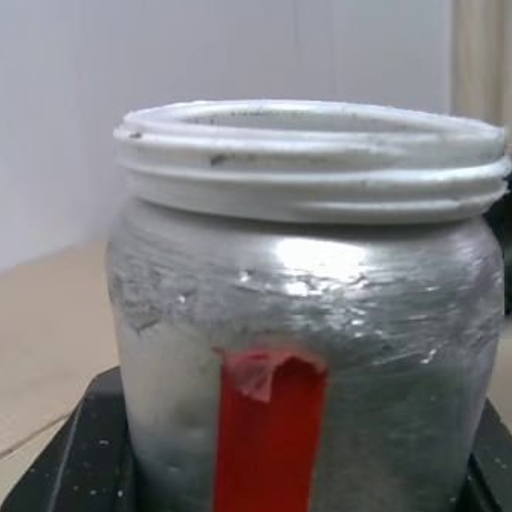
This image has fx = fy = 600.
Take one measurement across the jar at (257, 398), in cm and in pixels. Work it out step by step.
True size ≈ 3.8 cm
Opposite edges: (126, 394), (482, 407)
Apparent size = √((482 - 126)² + (407 - 394)²) = 356 px
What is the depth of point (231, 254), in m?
0.056
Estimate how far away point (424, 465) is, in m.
0.061
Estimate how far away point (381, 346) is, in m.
0.055
